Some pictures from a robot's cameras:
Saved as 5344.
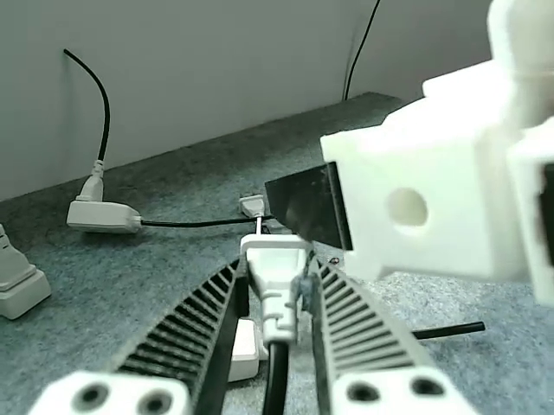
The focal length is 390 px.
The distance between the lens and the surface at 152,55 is 16.3 in.
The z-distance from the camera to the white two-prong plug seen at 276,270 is 4.6 in.
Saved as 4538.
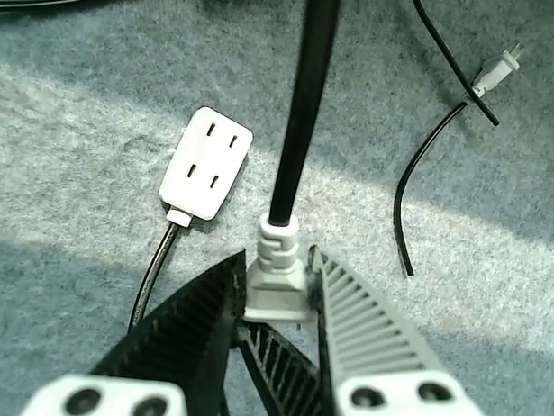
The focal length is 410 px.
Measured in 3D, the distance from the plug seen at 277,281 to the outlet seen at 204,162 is 3.5 in.
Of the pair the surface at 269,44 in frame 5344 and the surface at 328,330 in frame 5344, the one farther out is the surface at 269,44 in frame 5344.
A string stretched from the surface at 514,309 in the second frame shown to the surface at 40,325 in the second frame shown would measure 12.6 in.
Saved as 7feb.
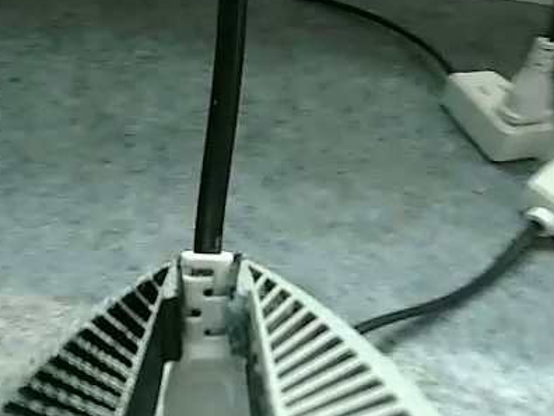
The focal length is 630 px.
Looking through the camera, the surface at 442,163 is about 11.7 in away.
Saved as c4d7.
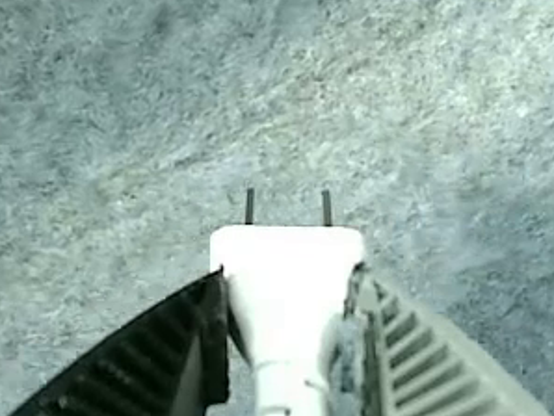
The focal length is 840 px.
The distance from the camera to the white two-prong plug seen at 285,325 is 5.0 in.
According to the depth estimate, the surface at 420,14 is 7.5 in from the camera.
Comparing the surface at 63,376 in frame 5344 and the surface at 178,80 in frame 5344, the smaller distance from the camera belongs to the surface at 63,376 in frame 5344.
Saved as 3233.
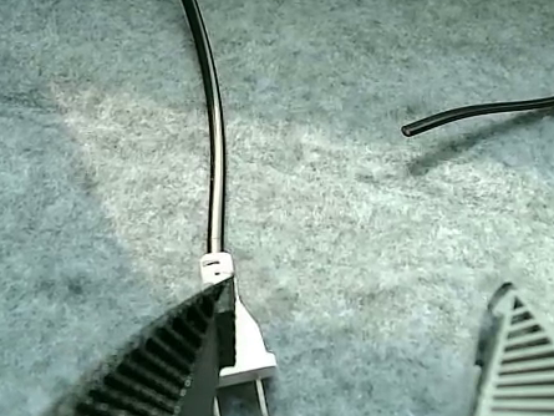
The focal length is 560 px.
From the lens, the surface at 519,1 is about 9.3 in away.
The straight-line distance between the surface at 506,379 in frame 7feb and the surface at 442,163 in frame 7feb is 4.2 in.
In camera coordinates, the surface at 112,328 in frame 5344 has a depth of 9.6 in.
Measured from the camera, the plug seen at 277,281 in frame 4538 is 4.9 in away.
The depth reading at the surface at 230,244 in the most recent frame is 7.0 in.
